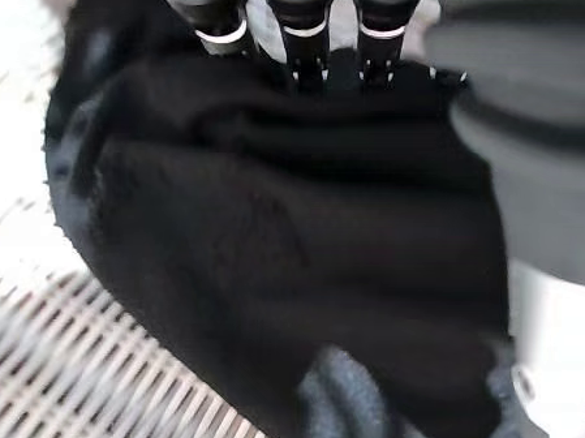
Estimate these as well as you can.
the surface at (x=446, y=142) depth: 11.6 centimetres.
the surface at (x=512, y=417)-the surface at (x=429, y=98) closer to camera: The surface at (x=512, y=417).
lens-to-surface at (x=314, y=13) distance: 10.5 centimetres.
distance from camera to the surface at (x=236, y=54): 11.3 centimetres.
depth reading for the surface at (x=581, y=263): 5.8 centimetres.
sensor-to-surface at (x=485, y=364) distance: 10.0 centimetres.
